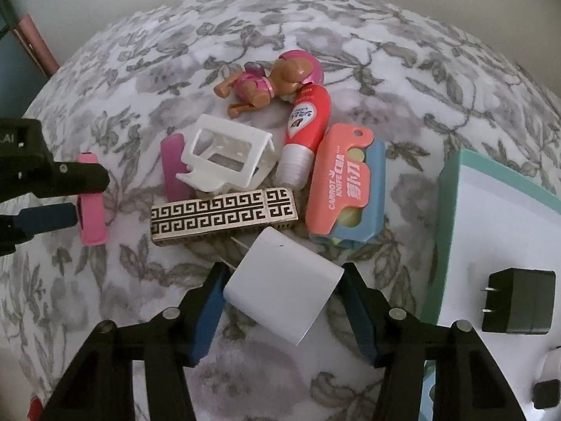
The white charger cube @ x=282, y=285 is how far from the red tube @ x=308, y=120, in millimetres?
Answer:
96 millimetres
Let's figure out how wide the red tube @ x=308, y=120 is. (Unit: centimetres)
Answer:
2.2 centimetres
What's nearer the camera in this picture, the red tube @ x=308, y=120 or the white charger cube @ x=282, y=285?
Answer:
The white charger cube
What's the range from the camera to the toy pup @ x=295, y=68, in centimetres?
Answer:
14.1 centimetres
